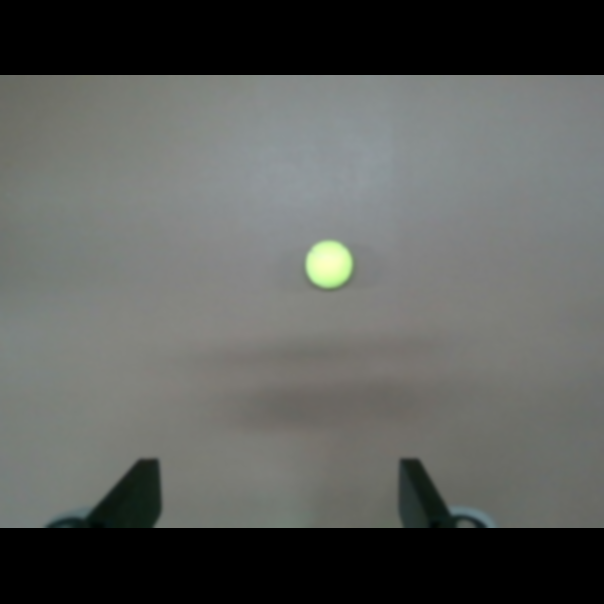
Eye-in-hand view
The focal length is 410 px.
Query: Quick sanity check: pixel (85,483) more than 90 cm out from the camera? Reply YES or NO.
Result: NO
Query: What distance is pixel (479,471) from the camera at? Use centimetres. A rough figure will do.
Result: 62
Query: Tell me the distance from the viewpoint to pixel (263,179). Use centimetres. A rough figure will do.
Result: 58
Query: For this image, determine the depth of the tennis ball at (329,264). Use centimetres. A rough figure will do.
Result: 56
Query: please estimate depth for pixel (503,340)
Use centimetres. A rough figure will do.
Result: 59
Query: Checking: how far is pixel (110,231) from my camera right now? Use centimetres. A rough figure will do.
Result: 60
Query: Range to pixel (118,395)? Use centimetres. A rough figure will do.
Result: 63
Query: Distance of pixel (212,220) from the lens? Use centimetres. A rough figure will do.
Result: 59
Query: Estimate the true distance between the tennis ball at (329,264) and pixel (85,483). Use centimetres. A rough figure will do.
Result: 53
